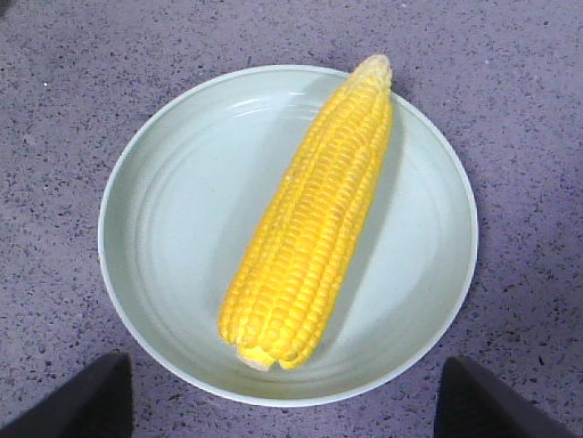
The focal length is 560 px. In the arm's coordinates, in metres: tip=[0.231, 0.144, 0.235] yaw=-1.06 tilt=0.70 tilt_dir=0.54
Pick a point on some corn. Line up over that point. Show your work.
Corn: at (282, 291)
Going straight down, the gripper lands at: (288, 426)
Error right in the image ≈ -0.004 m
Error up in the image ≈ 0.057 m
Image right, in the arm's axes = (cos(yaw), sin(yaw)) = (cos(-1.06), sin(-1.06)) = (0.489, -0.872)
Image up, in the arm's axes = (-sin(yaw), cos(yaw)) = (0.872, 0.489)
Move = error right × image right + error up × image up = -0.004 × (0.489, -0.872) + 0.057 × (0.872, 0.489) = (0.048, 0.031) m
New position = tip + move = (0.231, 0.144) + (0.048, 0.031) = (0.279, 0.175) m
Length of the move = √(0.048² + 0.031²) = 0.057 m
Lined up to begin with (within 0.02 m)? 0.057 ≥ 0.02, so no
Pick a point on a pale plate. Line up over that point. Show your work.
Pale plate: at (194, 179)
Going straight down, the gripper lands at: (288, 426)
Error right in the image ≈ -0.056 m
Error up in the image ≈ 0.136 m
Image right, in the arm's axes = (cos(yaw), sin(yaw)) = (cos(-1.06), sin(-1.06)) = (0.489, -0.872)
Image up, in the arm's axes = (-sin(yaw), cos(yaw)) = (0.872, 0.489)
Move = error right × image right + error up × image up = -0.056 × (0.489, -0.872) + 0.136 × (0.872, 0.489) = (0.091, 0.115) m
New position = tip + move = (0.231, 0.144) + (0.091, 0.115) = (0.322, 0.259) m
Length of the move = √(0.091² + 0.115²) = 0.147 m
Lined up to begin with (within 0.02 m)? 0.147 ≥ 0.02, so no
